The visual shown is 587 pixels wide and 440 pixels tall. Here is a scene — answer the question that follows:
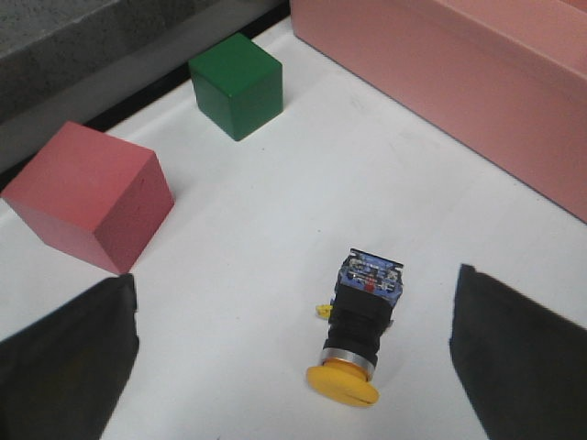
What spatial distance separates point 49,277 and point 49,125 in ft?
0.340

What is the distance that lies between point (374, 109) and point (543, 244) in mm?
156

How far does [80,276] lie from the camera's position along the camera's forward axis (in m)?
0.281

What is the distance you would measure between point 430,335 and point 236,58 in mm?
224

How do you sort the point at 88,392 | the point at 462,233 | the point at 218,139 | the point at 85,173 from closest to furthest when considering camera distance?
the point at 88,392
the point at 85,173
the point at 462,233
the point at 218,139

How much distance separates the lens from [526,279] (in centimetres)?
28.5

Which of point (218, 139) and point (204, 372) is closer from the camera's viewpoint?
point (204, 372)

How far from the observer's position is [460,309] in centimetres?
9.8

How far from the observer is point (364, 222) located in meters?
0.307

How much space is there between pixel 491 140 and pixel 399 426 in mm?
196

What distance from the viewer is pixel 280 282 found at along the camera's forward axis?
28.2 cm

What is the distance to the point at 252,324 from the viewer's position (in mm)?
268

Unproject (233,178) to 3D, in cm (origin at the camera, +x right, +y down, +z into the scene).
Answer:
(-4.4, -1.5, 32.4)

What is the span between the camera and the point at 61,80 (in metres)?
0.286

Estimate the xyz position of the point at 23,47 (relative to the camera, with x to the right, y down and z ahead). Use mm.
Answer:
(-152, -86, 255)

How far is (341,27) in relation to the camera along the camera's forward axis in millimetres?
354

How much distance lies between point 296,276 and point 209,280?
0.179ft

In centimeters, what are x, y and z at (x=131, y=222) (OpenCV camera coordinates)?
(-9.5, 1.3, 26.4)

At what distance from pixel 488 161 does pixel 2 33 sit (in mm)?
325

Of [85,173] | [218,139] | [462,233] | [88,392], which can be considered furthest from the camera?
[218,139]

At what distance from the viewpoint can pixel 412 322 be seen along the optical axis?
0.888 feet

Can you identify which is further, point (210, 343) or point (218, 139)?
point (218, 139)

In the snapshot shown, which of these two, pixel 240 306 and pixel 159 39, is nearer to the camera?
pixel 240 306
